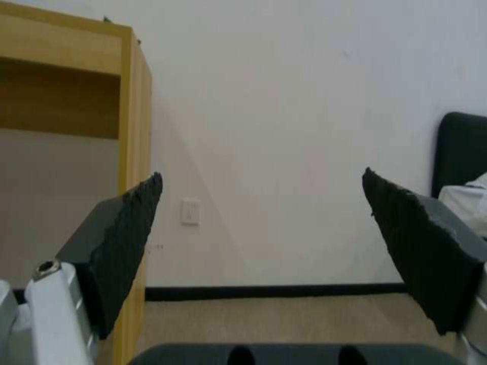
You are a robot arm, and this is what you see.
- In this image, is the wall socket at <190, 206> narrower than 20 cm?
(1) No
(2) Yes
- 2
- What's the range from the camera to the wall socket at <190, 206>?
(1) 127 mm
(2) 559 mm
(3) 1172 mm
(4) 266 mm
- 3
